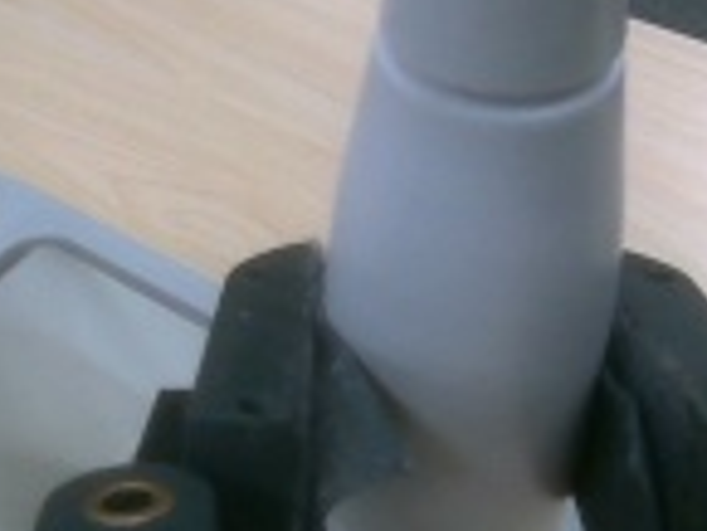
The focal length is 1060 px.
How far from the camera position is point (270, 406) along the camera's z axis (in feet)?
0.24

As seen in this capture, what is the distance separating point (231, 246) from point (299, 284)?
237 millimetres

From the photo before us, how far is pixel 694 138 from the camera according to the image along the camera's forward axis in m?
0.34

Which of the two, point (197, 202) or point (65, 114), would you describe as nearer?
point (197, 202)

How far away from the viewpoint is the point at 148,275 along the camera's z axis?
0.17 metres

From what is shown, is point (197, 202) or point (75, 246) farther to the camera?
point (197, 202)

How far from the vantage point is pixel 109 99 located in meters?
0.38

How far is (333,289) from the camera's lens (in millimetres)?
90

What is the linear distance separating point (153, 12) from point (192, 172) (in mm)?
95

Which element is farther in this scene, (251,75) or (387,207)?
(251,75)

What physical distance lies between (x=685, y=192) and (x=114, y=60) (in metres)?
0.21

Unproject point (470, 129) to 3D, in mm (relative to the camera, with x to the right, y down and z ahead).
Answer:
(8, -10, 76)

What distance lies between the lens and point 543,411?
87mm

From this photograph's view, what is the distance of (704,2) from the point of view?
4.868 ft

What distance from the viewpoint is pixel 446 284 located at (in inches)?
3.21

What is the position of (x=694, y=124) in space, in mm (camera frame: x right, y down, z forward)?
(113, -47, 350)

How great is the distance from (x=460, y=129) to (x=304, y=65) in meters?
0.31

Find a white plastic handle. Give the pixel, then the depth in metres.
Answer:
(485, 280), 0.081 metres
